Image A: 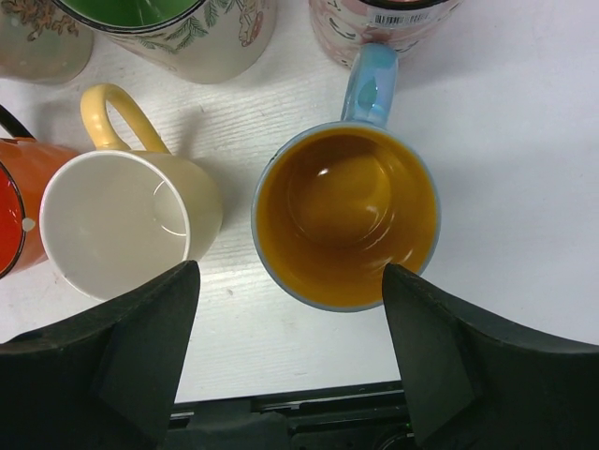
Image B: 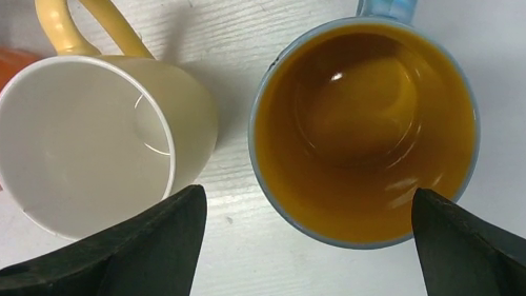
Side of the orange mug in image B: left.
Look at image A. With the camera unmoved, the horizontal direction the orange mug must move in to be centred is right.
